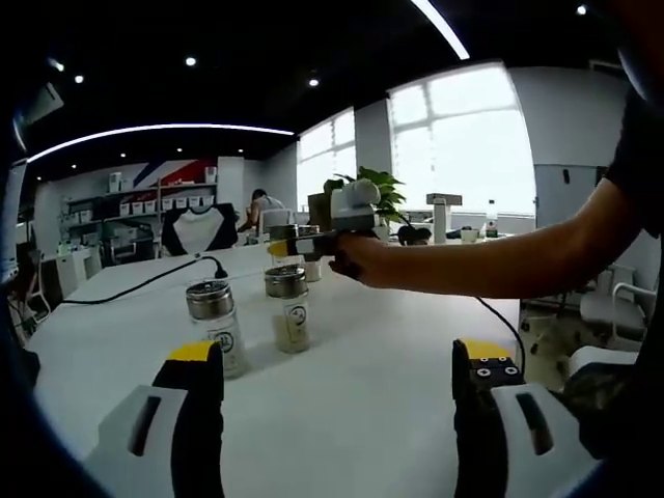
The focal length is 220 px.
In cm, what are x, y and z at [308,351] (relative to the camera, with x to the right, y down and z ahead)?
(-3.4, 11.2, 21.8)

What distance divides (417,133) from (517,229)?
159.3cm

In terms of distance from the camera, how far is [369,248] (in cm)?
28.9

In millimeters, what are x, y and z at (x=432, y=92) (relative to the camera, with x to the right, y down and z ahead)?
(1126, -1891, 1977)

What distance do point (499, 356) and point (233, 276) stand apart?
0.567 metres

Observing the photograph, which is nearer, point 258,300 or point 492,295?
point 492,295

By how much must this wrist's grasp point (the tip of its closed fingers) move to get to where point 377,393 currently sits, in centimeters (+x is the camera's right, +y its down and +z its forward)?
(3.4, 7.0, 2.6)

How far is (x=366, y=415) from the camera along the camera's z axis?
0.415 feet

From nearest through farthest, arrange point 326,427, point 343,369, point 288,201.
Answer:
point 326,427
point 343,369
point 288,201

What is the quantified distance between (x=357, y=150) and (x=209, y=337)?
3.234 metres

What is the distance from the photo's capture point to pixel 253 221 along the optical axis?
2.589 metres

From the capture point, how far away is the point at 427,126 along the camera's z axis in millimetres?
2139

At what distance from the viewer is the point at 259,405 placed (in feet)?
0.438

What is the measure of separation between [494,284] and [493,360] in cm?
17.2

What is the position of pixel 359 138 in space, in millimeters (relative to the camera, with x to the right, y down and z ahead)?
(294, -1618, 2918)

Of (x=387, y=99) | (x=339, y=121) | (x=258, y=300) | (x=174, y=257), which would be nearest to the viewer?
(x=258, y=300)

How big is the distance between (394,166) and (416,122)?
649mm

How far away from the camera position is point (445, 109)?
6.293 ft

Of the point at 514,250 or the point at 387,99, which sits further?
the point at 387,99

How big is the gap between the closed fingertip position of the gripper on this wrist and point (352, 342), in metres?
0.125

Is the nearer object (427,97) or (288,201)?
(427,97)

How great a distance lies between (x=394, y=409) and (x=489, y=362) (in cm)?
9.7

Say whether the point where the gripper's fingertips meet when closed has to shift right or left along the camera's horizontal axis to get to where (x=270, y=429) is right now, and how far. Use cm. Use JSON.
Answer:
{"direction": "left", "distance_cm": 4.7}

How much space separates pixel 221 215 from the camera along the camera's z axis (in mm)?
1086

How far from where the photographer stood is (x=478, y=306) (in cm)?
28.9

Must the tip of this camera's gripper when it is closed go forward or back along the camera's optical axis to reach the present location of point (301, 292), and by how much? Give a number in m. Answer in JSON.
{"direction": "forward", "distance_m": 0.089}

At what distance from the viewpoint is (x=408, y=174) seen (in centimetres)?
247.4
